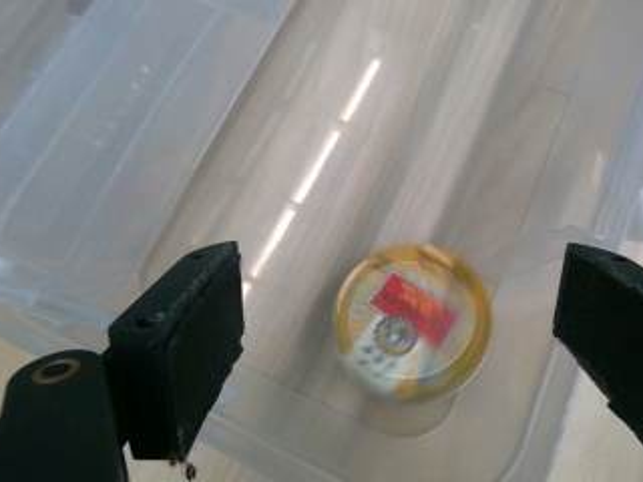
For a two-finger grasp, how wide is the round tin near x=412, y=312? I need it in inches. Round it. 3
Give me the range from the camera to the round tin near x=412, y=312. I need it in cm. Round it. 20
